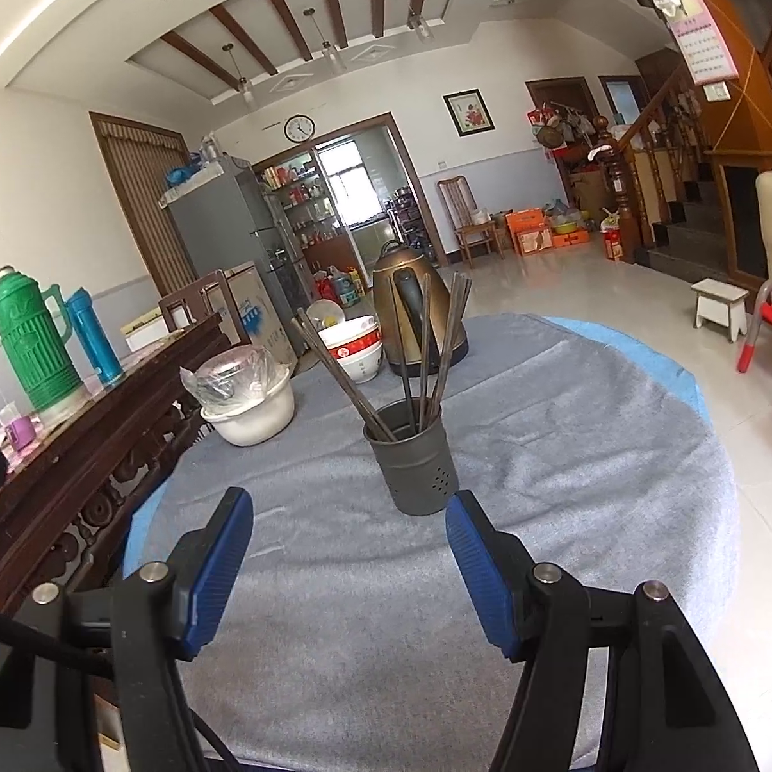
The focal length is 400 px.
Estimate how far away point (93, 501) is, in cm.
53.9
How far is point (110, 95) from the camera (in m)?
2.006
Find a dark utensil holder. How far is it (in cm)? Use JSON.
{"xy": [418, 466], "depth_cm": 36.1}
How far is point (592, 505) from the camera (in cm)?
29.8
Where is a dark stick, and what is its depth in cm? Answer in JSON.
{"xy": [400, 345], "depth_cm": 54.1}
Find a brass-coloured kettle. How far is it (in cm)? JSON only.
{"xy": [403, 267], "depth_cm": 62.4}
